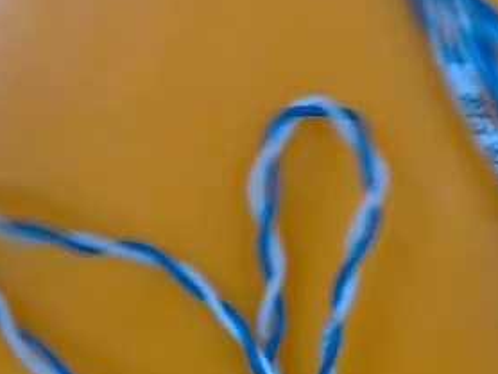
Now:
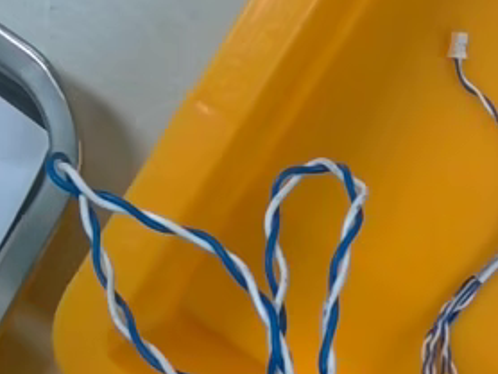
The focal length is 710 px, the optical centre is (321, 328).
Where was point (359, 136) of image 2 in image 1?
out of view
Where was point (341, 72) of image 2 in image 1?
out of view
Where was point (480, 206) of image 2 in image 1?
out of view
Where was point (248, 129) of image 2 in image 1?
out of view
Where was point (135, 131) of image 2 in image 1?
out of view
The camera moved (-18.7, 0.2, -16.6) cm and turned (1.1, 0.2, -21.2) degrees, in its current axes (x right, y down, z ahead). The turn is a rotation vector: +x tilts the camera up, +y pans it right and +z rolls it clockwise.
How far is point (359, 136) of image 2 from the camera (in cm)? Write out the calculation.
Match in image 1: out of view, so can't triangulate
Estimated depth ≈ 25.0 cm
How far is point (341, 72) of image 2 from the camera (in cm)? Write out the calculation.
Match in image 1: out of view, so can't triangulate
Estimated depth ≈ 24.5 cm
